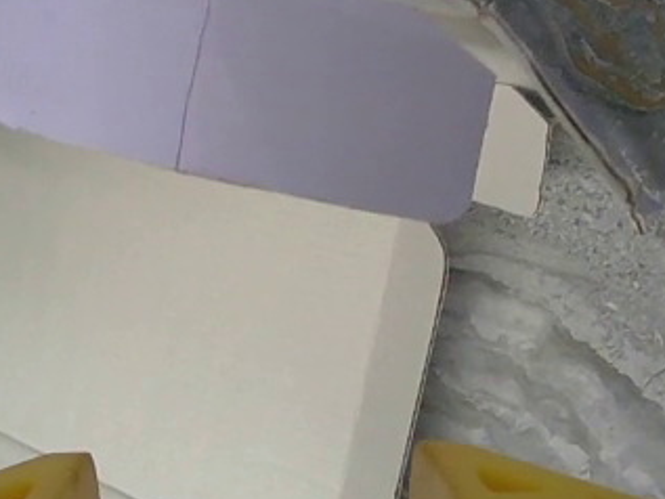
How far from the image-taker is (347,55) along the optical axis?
0.140 m

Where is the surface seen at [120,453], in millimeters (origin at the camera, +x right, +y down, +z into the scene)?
(-85, 81, 326)

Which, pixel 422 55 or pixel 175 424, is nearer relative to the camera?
pixel 422 55

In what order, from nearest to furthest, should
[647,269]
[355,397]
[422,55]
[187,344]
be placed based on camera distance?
[422,55]
[647,269]
[355,397]
[187,344]

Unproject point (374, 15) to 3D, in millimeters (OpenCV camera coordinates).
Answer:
(7, -40, 139)

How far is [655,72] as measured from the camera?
24.8 cm

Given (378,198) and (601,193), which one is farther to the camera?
(601,193)

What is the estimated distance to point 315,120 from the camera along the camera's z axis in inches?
5.59

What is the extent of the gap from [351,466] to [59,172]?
0.548ft

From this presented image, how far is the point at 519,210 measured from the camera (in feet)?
0.865

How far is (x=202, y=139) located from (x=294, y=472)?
0.183 metres

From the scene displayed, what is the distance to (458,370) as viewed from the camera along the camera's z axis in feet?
0.899

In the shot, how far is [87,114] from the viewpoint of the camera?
152 mm

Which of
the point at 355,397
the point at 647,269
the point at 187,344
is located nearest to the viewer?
the point at 647,269

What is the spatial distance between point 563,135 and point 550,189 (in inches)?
0.68

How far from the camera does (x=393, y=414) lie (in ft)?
0.927

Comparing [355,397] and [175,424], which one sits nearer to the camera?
[355,397]

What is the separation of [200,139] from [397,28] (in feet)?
0.129

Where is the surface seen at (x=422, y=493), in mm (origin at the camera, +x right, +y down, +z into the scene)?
(10, 27, 94)

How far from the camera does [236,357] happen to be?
1.001 feet

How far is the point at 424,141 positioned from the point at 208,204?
0.175 metres

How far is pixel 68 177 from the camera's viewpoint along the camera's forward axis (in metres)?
0.334

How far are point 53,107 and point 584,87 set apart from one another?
0.167 m
